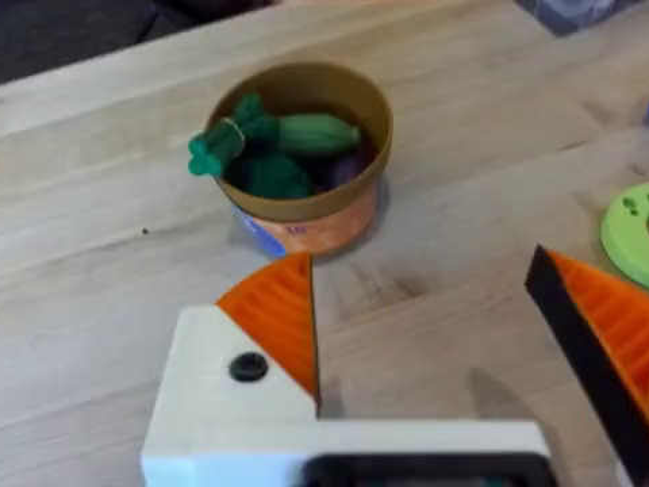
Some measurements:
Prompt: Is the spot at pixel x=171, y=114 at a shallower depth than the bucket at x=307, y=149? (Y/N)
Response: N

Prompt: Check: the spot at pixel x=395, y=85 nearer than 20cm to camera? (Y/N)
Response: N

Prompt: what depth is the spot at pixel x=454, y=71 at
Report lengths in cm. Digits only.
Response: 47.8

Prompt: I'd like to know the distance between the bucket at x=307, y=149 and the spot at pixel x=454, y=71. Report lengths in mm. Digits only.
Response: 211

